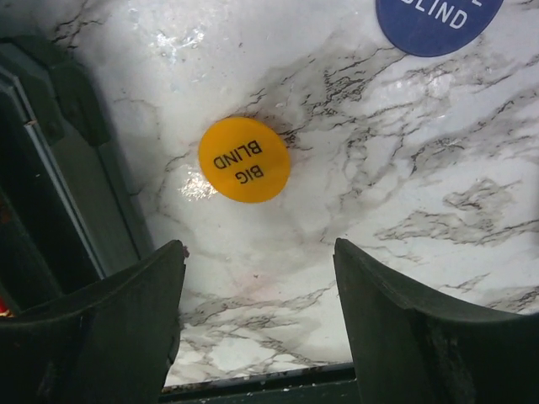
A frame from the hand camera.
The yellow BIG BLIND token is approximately 4.8 centimeters in width.
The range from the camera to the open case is 14.3 centimeters.
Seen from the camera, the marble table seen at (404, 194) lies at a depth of 17.7 centimeters.
